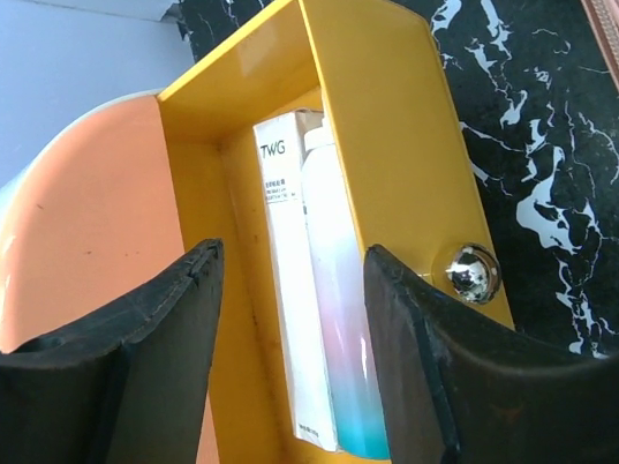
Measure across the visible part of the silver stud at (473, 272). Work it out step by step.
True size ≈ 1.8 cm
Edge pixels: (455, 254), (495, 294)
Size in pixels = √((495 - 455)² + (294 - 254)²) = 57 px
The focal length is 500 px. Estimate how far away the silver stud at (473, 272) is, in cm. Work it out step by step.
Depth = focal length · true size / size in pixels = 500 · 1.8 / 57 = 15.8 cm
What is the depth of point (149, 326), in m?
0.083
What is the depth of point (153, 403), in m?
0.080
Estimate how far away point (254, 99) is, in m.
0.238
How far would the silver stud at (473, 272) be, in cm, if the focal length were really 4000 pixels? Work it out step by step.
Depth = focal length · true size / size in pixels = 4000 · 1.8 / 57 = 126.3 cm
